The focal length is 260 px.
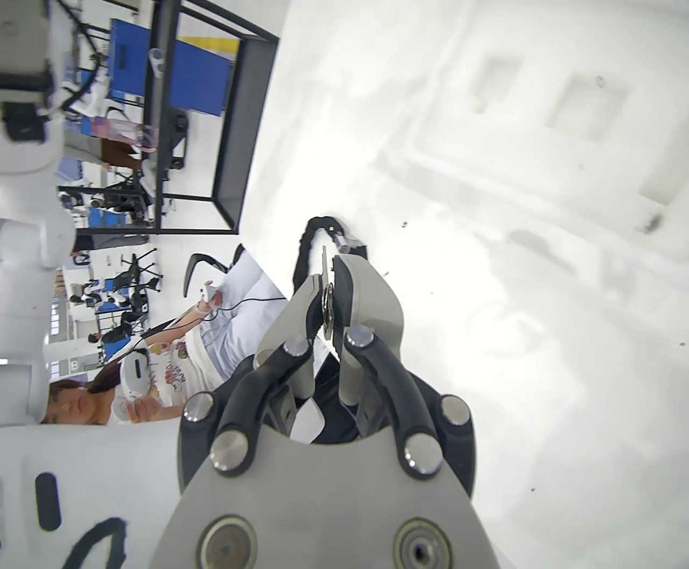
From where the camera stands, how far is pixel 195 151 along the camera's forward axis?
2.874m

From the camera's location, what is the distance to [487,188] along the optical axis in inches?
10.44

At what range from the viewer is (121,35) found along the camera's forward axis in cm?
135.9

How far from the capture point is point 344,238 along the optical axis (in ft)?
1.443

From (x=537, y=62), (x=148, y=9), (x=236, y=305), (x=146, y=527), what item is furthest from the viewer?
(x=148, y=9)

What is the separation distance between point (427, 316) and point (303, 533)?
0.353 metres

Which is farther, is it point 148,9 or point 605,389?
point 148,9

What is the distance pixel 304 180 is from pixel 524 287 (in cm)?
42.8

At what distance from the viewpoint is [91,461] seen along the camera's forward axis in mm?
306

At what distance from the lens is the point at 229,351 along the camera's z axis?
909mm

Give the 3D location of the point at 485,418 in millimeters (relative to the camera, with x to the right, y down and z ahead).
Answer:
(194, 187, 324)

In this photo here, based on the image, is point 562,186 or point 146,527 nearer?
point 562,186

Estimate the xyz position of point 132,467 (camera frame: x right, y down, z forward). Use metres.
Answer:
(-0.278, 0.261, 0.328)

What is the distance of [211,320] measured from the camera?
3.173 ft

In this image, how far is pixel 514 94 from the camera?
0.242 m

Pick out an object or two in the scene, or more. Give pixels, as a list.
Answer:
- lock [328,237]
- small silver key [325,280]

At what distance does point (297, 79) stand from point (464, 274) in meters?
0.504

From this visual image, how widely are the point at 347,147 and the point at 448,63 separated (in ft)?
0.648
